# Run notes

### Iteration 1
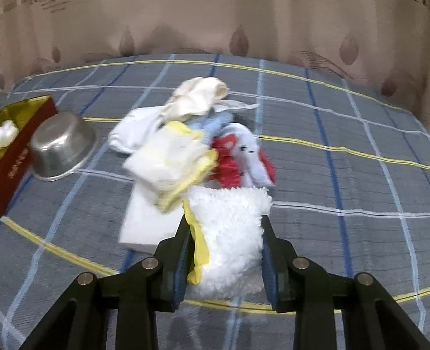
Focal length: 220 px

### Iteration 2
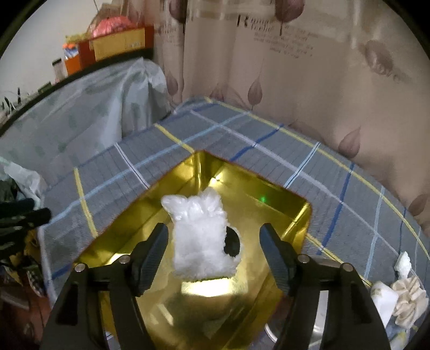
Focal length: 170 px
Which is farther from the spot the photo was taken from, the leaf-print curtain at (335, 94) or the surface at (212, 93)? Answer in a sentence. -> It would be the surface at (212, 93).
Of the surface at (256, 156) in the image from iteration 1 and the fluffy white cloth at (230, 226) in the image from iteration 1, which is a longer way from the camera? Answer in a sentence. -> The surface at (256, 156) in the image from iteration 1 is the farther one.
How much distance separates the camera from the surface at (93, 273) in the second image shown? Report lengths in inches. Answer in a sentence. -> The camera is 2.3 inches from the surface at (93, 273) in the second image shown.
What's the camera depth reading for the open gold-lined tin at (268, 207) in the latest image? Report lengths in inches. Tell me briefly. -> Roughly 8.8 inches from the viewpoint.
